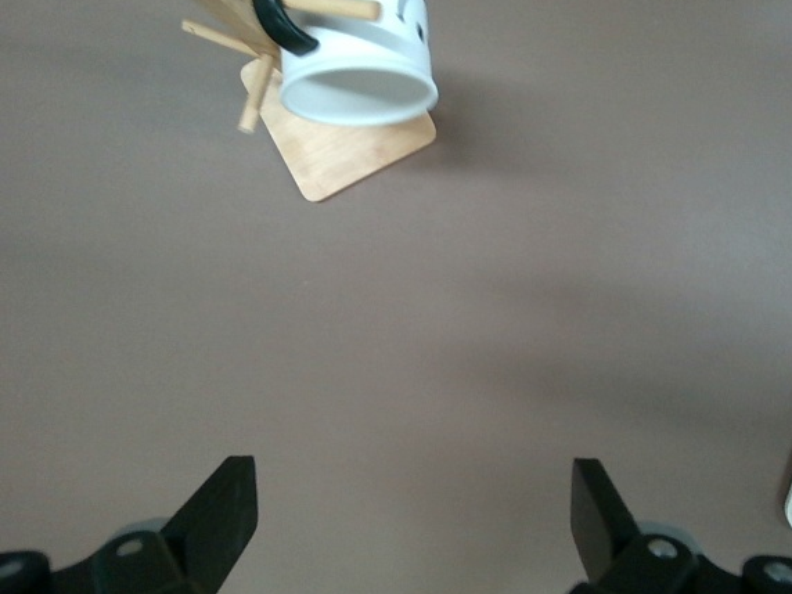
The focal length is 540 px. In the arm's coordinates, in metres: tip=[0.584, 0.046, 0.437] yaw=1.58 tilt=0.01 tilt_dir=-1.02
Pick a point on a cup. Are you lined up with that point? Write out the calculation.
Cup: pixel (352, 71)
Spot straight below the gripper: (443, 302)
Offset right in the picture ≈ -0.040 m
Offset up in the picture ≈ 0.168 m
Picture right, in the arm's axes = (cos(yaw), sin(yaw)) = (cos(1.58), sin(1.58)) = (-0.009, 1.000)
Picture up, in the arm's axes = (-sin(yaw), cos(yaw)) = (-1.000, -0.009)
Move = offset right · picture right + offset up · picture up = -0.040 · (-0.009, 1.000) + 0.168 · (-1.000, -0.009) = (-0.168, -0.042) m
Goal = tip + move = (0.584, 0.046) + (-0.168, -0.042) = (0.416, 0.004) m
Length of the move = √((-0.168)² + (-0.042)²) = 0.173 m
Lined up (within 0.02 m)? 0.173 ≥ 0.02, so no
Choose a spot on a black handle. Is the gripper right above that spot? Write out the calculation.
Black handle: pixel (279, 25)
Spot straight below the gripper: (443, 302)
Offset right in the picture ≈ -0.067 m
Offset up in the picture ≈ 0.179 m
Picture right, in the arm's axes = (cos(yaw), sin(yaw)) = (cos(1.58), sin(1.58)) = (-0.009, 1.000)
Picture up, in the arm's axes = (-sin(yaw), cos(yaw)) = (-1.000, -0.009)
Move = offset right · picture right + offset up · picture up = -0.067 · (-0.009, 1.000) + 0.179 · (-1.000, -0.009) = (-0.178, -0.069) m
Goal = tip + move = (0.584, 0.046) + (-0.178, -0.069) = (0.406, -0.023) m
Length of the move = √((-0.178)² + (-0.069)²) = 0.191 m
Lined up (within 0.02 m)? 0.191 ≥ 0.02, so no
